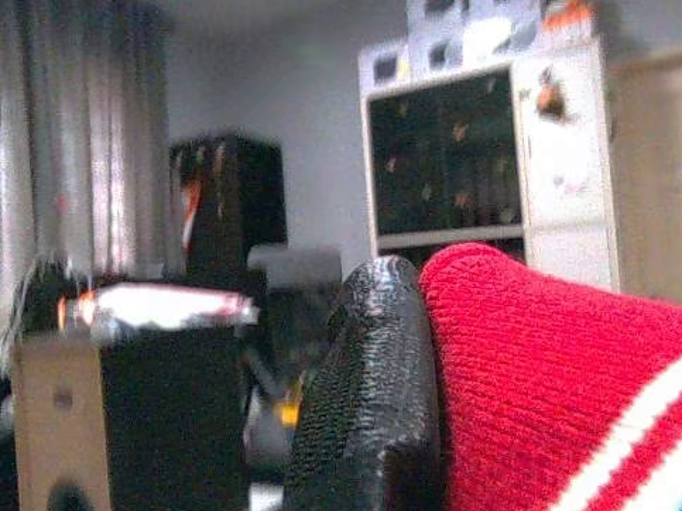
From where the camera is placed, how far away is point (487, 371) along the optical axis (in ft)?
0.210

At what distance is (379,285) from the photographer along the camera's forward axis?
79 millimetres

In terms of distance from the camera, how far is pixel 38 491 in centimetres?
87.4

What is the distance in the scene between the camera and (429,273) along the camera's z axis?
3.34 inches

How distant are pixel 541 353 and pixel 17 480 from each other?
1098mm

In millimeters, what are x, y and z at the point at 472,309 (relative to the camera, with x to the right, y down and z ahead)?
(17, 7, 72)

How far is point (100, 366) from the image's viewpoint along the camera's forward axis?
2.607ft

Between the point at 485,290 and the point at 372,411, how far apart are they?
0.024 m

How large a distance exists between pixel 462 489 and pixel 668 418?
2.2 cm

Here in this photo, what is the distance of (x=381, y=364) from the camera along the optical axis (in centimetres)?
6.5

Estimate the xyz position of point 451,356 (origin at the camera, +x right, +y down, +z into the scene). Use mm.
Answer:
(13, 12, 69)

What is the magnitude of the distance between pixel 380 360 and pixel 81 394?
2.814 feet

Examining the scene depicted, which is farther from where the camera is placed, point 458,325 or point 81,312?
point 81,312

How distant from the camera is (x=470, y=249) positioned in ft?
0.283

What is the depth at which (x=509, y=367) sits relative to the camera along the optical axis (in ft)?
0.206

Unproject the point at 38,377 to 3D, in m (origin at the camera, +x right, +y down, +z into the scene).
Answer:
(-0.447, 0.181, 0.882)

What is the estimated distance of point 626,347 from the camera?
59mm
